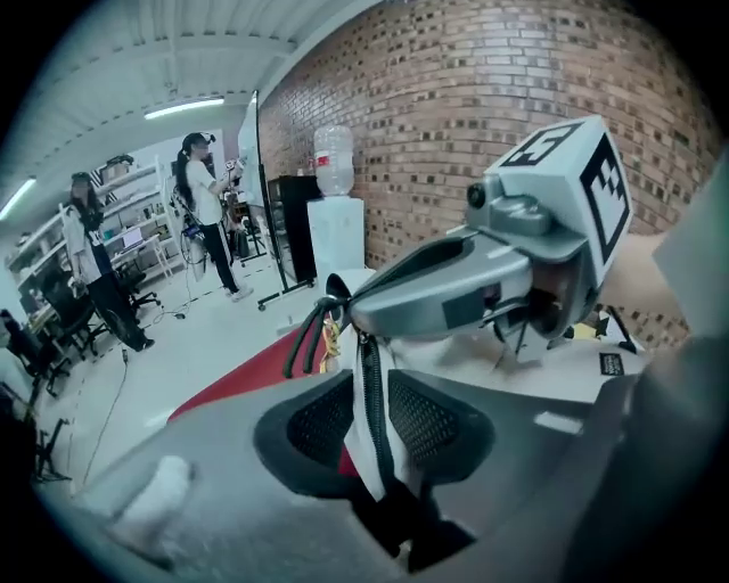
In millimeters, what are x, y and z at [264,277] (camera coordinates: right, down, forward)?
(-1232, -122, 1908)

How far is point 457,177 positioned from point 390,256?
71.5 centimetres

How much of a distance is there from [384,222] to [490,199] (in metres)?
1.188

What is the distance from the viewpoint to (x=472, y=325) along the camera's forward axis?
3.20 inches

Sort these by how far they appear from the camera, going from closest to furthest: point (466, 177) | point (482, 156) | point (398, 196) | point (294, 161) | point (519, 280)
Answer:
point (519, 280) < point (482, 156) < point (466, 177) < point (398, 196) < point (294, 161)

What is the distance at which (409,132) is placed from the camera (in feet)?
2.553

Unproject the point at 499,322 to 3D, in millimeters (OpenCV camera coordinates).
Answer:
(96, 26, 104)

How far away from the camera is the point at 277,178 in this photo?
4.034 feet

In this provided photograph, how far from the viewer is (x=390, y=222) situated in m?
1.164

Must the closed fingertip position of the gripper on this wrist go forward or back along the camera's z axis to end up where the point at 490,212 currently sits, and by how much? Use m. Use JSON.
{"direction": "back", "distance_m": 0.020}

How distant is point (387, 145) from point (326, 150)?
0.389m

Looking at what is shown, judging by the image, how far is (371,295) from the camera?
10.2 centimetres

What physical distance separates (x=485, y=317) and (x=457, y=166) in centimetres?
98.4

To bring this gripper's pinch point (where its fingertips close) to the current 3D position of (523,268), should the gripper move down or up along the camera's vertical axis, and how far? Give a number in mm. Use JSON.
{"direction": "up", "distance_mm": 62}

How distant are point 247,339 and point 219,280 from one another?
1.361m

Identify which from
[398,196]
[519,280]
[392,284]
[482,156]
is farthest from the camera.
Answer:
[398,196]

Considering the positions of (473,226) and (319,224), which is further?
(319,224)

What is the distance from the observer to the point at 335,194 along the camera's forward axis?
1047mm

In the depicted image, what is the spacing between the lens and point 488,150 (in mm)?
574

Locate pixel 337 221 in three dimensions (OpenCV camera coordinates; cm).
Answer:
(-17.8, -41.2, 102.5)

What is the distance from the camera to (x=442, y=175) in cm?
79.0

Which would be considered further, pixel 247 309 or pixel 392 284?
pixel 247 309

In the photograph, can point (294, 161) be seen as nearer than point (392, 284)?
No

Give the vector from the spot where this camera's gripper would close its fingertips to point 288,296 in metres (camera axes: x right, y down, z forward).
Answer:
(-0.757, 0.037, 1.464)

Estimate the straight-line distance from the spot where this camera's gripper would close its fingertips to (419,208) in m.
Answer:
1.061

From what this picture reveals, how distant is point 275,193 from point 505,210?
1.781 meters

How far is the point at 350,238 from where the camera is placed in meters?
1.143
